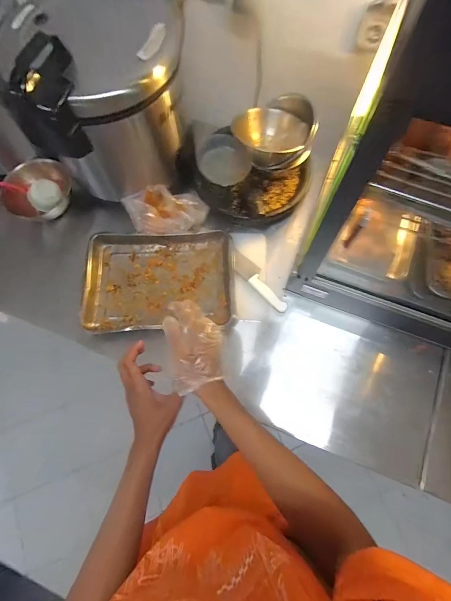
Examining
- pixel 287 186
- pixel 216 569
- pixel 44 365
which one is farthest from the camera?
pixel 44 365

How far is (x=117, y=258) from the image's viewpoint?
0.86m

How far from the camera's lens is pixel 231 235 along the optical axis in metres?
0.85

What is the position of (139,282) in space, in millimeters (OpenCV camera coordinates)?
(-230, -48, 810)

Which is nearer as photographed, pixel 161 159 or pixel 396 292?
pixel 396 292

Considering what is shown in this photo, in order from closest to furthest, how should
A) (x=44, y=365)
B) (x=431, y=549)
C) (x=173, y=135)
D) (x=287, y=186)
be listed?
(x=173, y=135), (x=287, y=186), (x=44, y=365), (x=431, y=549)

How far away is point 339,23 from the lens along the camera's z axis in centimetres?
74.1

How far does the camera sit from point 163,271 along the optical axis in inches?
32.53

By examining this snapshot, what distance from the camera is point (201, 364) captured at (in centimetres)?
44.4

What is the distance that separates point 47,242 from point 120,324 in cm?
41.6

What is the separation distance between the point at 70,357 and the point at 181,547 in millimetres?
1160

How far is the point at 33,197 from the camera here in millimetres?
908

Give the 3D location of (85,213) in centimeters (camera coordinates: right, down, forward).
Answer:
(-46.4, -28.8, 100.9)

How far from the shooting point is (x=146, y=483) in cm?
44.1

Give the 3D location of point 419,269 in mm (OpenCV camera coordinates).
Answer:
(427, -68, 670)

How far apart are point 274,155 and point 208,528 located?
2.564 ft

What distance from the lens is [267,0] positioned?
2.568 feet

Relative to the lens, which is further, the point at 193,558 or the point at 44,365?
the point at 44,365

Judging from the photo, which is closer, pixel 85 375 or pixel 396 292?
pixel 396 292

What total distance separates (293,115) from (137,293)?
0.60 meters

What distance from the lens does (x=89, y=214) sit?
101.9cm

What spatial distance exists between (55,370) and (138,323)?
80.8 cm

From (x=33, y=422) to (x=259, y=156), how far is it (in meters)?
1.52
